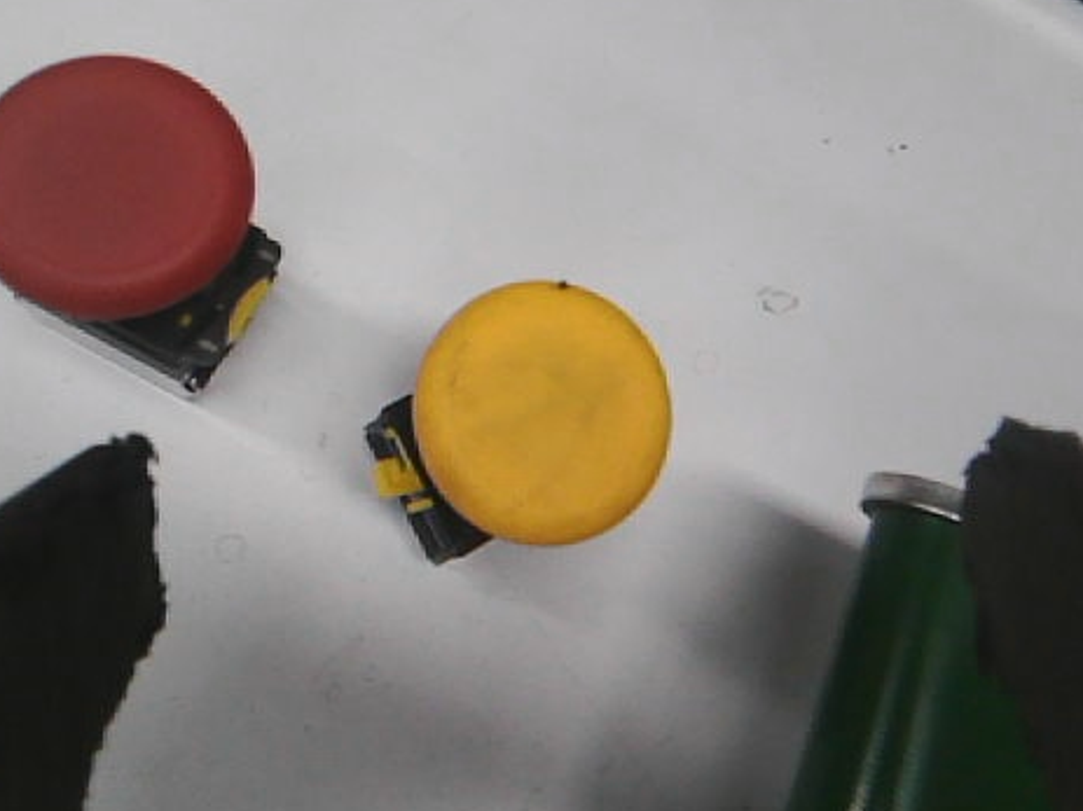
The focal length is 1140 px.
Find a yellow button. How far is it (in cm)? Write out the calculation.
Pixel: (543, 393)
Edges: (542, 283), (542, 543)
Size in the image = 543 − 283 = 260 px
True size ≈ 3.7 cm
Depth = focal length × true size ÷ size in the image = 1140 × 3.7 ÷ 260 = 16.2 cm
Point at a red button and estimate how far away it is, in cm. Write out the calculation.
Pixel: (106, 190)
Edges: (107, 57), (107, 319)
Size in the image = 319 − 57 = 262 px
True size ≈ 3.8 cm
Depth = focal length × true size ÷ size in the image = 1140 × 3.8 ÷ 262 = 16.5 cm
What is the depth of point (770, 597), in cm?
24.0
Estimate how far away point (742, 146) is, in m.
0.27
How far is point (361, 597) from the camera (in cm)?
22.1
